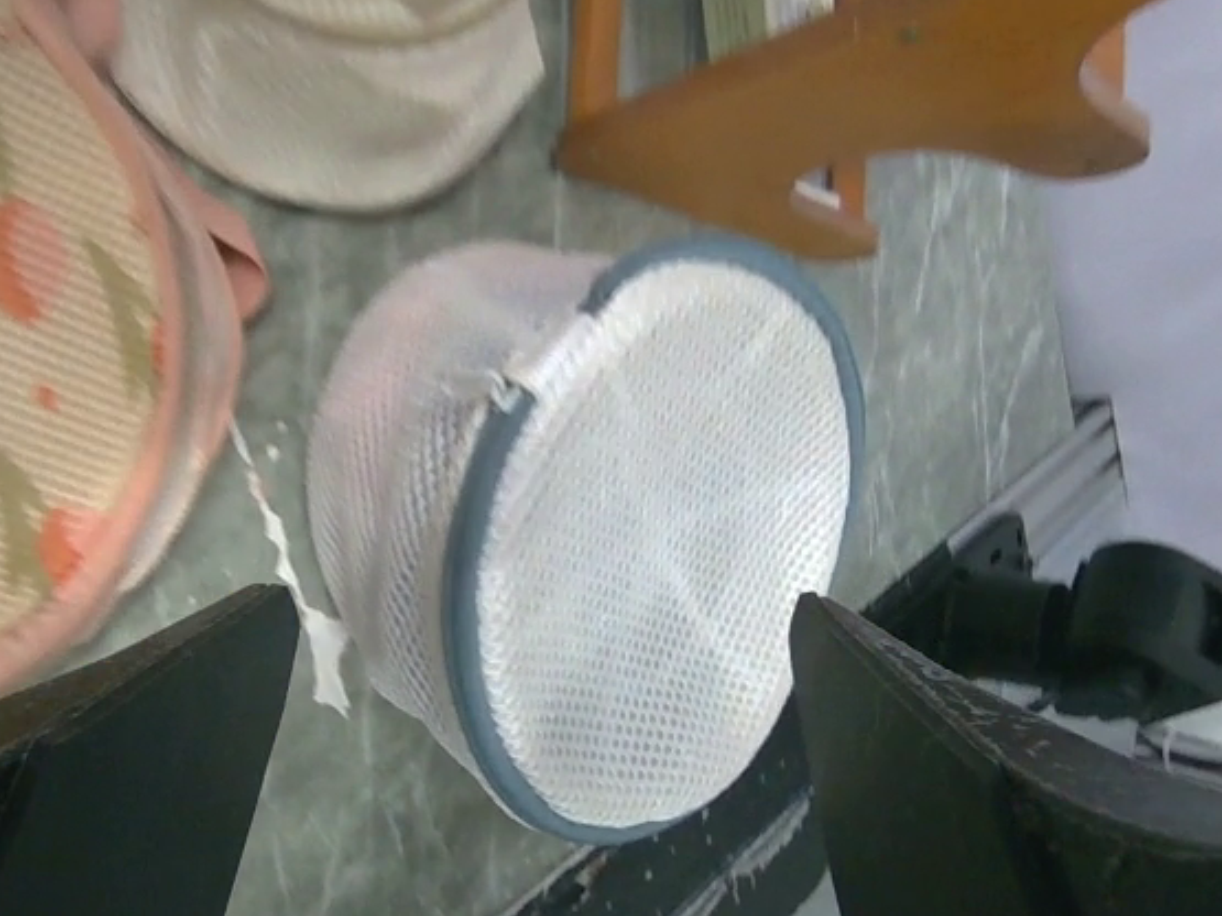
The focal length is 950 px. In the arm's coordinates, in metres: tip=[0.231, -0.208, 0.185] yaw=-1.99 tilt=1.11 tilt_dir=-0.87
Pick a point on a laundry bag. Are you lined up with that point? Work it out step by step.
Laundry bag: at (584, 439)
Going straight down, the gripper lands at: (167, 564)
Offset right in the image ≈ 0.047 m
Offset up in the image ≈ 0.032 m
Image right, in the arm's axes = (cos(yaw), sin(yaw)) = (cos(-1.99), sin(-1.99)) = (-0.407, -0.913)
Image up, in the arm's axes = (-sin(yaw), cos(yaw)) = (0.913, -0.407)
Move = offset right × image right + offset up × image up = 0.047 × (-0.407, -0.913) + 0.032 × (0.913, -0.407) = (0.010, -0.056) m
New position = tip + move = (0.231, -0.208) + (0.010, -0.056) = (0.241, -0.264) m
Length of the move = √(0.010² + (-0.056)²) = 0.057 m
Lined up (within 0.02 m)? 0.057 ≥ 0.02, so no
